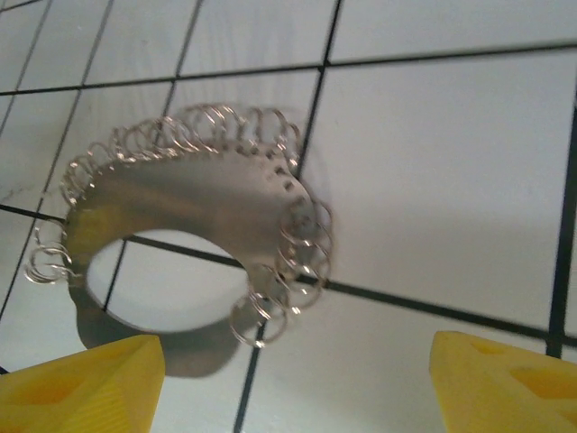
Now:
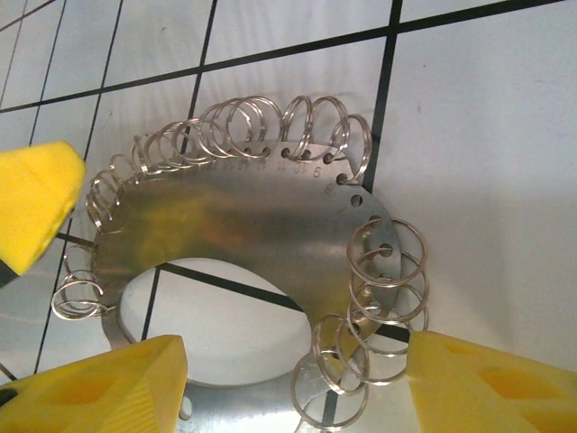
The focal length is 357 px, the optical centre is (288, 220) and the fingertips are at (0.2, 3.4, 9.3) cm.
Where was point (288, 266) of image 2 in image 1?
[234, 234]
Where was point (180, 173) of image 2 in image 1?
[152, 161]
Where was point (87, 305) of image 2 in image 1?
[55, 272]
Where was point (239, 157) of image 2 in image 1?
[203, 150]
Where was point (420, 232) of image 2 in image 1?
[331, 210]
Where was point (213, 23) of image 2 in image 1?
[189, 44]
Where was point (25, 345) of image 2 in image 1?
out of view
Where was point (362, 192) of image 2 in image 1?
[293, 180]
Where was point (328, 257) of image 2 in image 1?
[265, 227]
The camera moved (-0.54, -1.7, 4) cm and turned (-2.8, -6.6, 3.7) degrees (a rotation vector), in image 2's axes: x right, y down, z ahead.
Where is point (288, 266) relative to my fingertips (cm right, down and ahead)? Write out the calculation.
Match in image 1: (234, 234)
Lens distortion: small
Corrected for the turn = (234, 234) rotated by (2.8, 6.6, -3.7) degrees = (276, 219)
Shift in y = 219 - 266 = -47 px
Pixels from centre = 219 - 220 = -1 px
Depth = (focal length * move down - pixels from centre * move ahead) / shift = (357 * (-1.7) - (-1) * 4) / (-47) = (-606.9 - (-4)) / (-47) = -602.9 / (-47) = 12.8 cm
Right of the camera = (x - centre x) * depth / focal length = (288 - 288) * 12.8 / 357 = 0.0 cm
Down from the camera = (y - centre y) * depth / focal length = (266 - 220) * 12.8 / 357 = 1.6 cm
Offset = (right, down, depth) - fingertips = (0.0, 1.6, 12.8) - (0.2, 3.4, 9.3) = (-0.2, -1.8, 3.5) cm
Between the fingers? no
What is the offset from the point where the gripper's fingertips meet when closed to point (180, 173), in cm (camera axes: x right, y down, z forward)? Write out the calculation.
Match in image 1: (152, 161)
Lens distortion: small
Corrected for the turn = (152, 161) rotated by (2.8, 6.6, -3.7) degrees = (192, 153)
Shift in y = 153 - 173 = -20 px
Pixels from centre = 153 - 220 = -67 px
Depth = (focal length * move down - pixels from centre * move ahead) / shift = (357 * (-1.7) - (-67) * 4) / (-20) = (-606.9 - (-268)) / (-20) = -338.9 / (-20) = 16.9 cm
Right of the camera = (x - centre x) * depth / focal length = (180 - 288) * 16.9 / 357 = -5.1 cm
Down from the camera = (y - centre y) * depth / focal length = (173 - 220) * 16.9 / 357 = -2.2 cm
Offset = (right, down, depth) - fingertips = (-5.1, -2.2, 16.9) - (0.2, 3.4, 9.3) = (-5.3, -5.6, 7.6) cm
Between the fingers? no
